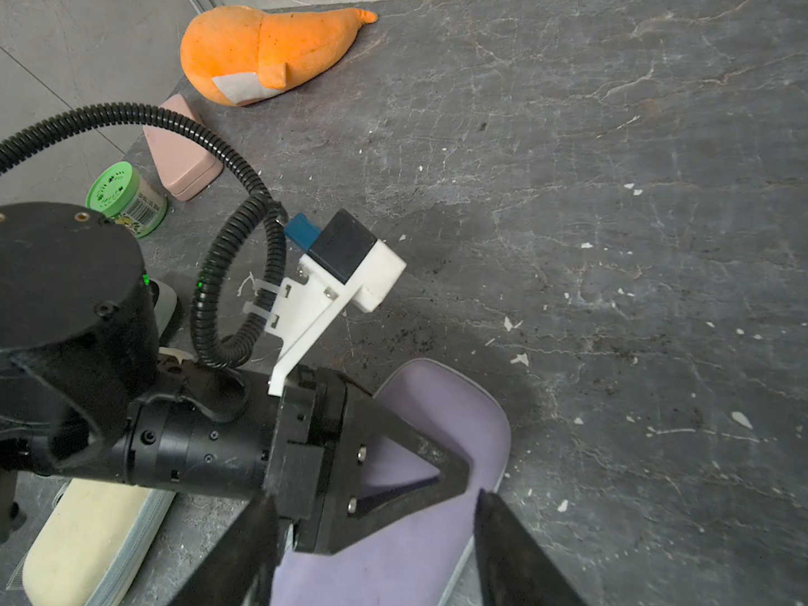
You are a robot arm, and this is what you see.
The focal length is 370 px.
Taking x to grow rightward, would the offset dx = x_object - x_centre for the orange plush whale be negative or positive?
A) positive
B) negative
B
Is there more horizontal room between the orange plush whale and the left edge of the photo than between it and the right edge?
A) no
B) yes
A
